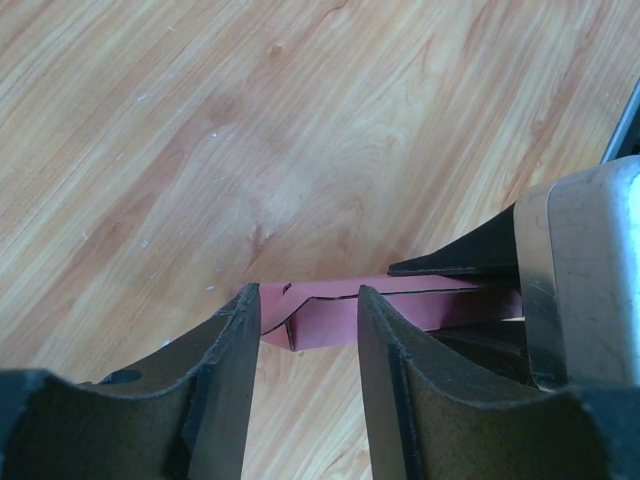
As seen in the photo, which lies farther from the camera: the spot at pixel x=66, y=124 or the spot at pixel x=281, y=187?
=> The spot at pixel x=281, y=187
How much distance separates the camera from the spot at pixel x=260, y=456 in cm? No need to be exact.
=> 24 centimeters
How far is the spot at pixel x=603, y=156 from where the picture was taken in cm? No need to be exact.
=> 37 centimeters
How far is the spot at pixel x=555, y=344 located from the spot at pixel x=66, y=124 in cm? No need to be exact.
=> 22 centimeters
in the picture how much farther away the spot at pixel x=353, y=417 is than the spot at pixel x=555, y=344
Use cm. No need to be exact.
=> 18 centimeters
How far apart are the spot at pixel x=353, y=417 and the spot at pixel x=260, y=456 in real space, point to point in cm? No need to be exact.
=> 6 centimeters
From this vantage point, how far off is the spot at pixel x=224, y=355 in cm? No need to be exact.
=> 9 centimeters
